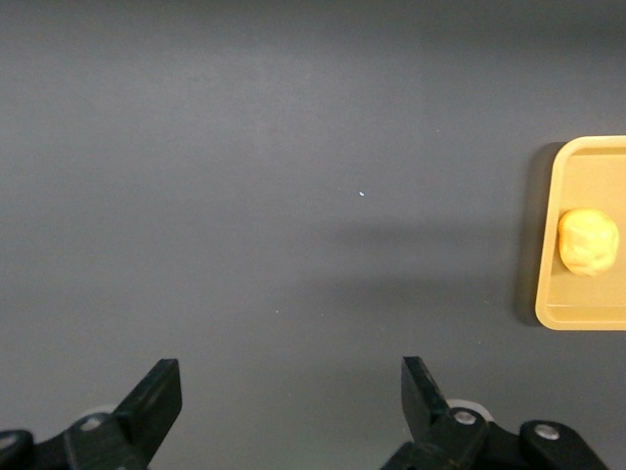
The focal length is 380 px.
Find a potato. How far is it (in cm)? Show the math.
Location: (587, 243)
Edges: (588, 209), (588, 275)
Apparent size = 275 - 209 = 66 px
Physical size ≈ 8.6 cm
Depth = focal length · physical size / apparent size = 380 · 8.6 / 66 = 49.5 cm
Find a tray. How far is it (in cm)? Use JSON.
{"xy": [548, 293], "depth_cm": 52.4}
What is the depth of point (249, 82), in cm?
49.6
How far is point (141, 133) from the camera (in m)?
0.518
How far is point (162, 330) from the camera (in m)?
0.589
